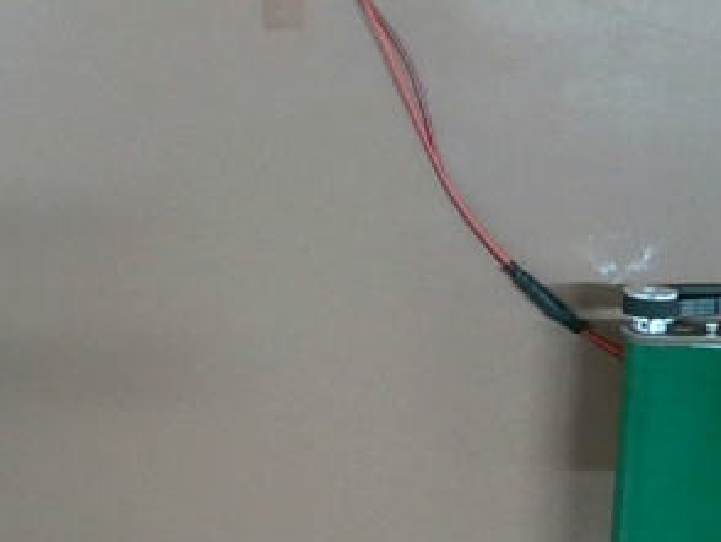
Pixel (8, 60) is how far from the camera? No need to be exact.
53 centimetres.
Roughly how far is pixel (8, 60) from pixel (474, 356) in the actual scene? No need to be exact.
33 centimetres.
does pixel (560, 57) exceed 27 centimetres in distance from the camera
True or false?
True.
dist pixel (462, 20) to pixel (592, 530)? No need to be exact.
32 centimetres.
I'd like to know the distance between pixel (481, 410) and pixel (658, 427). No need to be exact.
11 centimetres.
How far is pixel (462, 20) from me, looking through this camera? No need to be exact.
54 centimetres.
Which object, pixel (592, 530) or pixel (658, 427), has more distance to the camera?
Pixel (592, 530).
